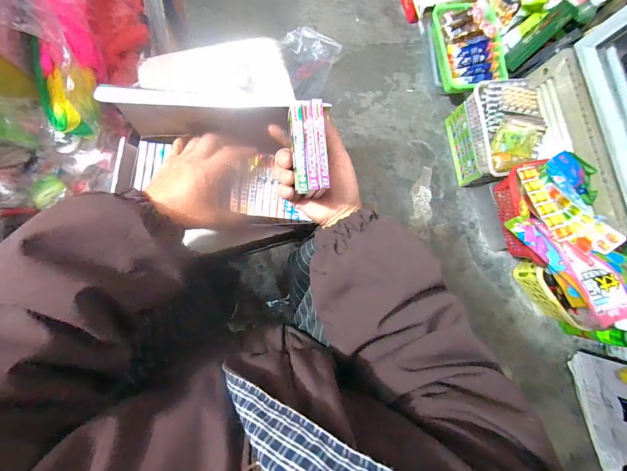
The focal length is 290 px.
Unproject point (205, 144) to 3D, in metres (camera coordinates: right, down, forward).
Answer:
(-0.127, -0.107, 0.342)

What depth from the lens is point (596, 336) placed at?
0.837 meters

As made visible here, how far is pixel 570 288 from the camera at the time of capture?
0.685 meters

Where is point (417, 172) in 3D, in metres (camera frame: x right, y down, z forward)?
(0.348, -0.210, 0.967)

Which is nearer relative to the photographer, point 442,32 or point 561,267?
point 561,267

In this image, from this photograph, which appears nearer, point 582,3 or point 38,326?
point 38,326

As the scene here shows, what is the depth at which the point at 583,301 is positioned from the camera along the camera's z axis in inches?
26.01

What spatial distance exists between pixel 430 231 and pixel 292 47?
685mm

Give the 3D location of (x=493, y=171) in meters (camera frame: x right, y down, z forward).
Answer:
(0.513, -0.182, 0.827)

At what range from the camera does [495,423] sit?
0.243 metres

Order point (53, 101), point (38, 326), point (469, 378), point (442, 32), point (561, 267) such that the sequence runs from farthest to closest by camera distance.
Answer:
1. point (442, 32)
2. point (561, 267)
3. point (53, 101)
4. point (469, 378)
5. point (38, 326)

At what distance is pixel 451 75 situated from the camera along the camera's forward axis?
0.873 metres

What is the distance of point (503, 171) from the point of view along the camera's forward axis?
0.821 meters

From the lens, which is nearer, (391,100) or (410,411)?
(410,411)

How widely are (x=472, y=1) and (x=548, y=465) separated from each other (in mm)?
1129

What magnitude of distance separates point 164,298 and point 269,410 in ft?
0.571

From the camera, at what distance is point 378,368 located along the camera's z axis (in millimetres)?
306

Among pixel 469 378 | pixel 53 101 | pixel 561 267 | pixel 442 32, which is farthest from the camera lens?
pixel 442 32

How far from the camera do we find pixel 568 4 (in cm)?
75.9

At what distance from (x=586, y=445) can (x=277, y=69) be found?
54.21 inches

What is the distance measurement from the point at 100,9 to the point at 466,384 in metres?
0.820

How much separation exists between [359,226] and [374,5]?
1099mm

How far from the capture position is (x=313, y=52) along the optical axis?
482mm
